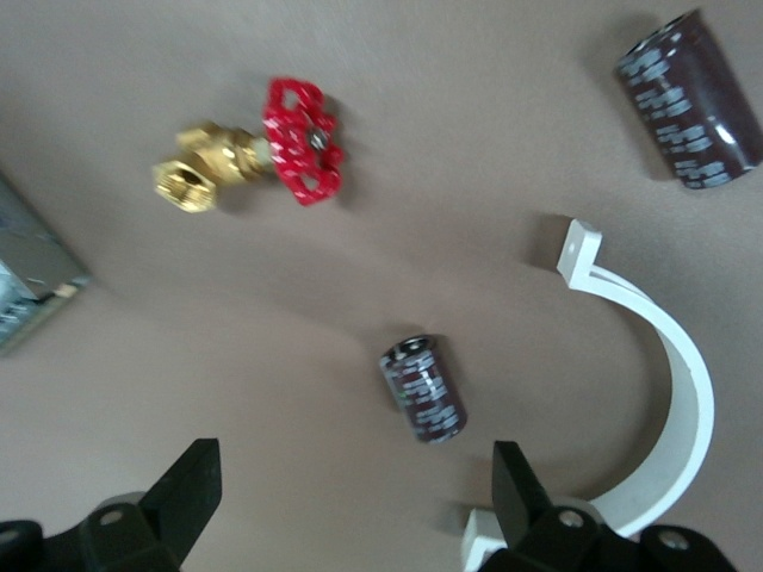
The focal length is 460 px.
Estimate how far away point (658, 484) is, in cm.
23.1
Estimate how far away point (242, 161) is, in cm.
19.3
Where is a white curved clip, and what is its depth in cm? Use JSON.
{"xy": [690, 405], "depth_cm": 21.7}
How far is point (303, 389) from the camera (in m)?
0.26
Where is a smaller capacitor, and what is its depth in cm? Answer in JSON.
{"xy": [425, 389], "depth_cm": 22.2}
